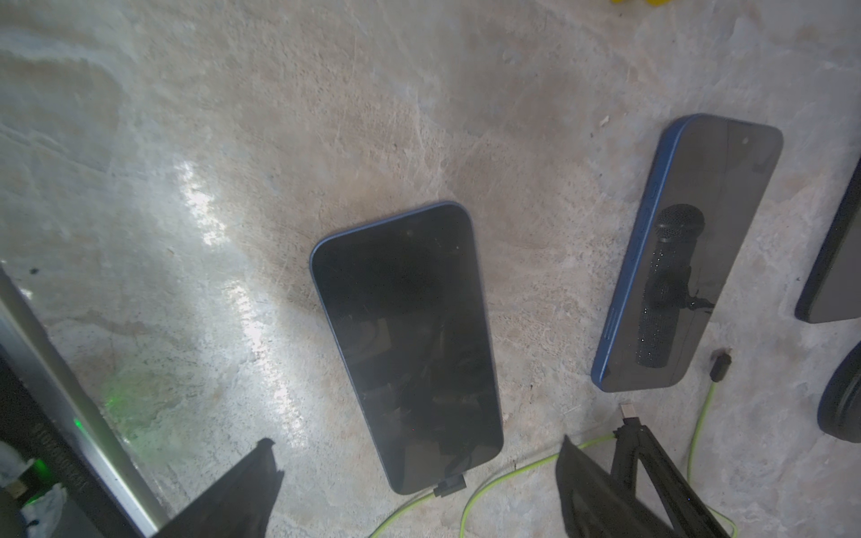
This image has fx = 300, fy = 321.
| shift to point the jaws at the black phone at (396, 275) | Left: 1 centimetre, up: 3 centimetres. |
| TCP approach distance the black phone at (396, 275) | 6 centimetres. |
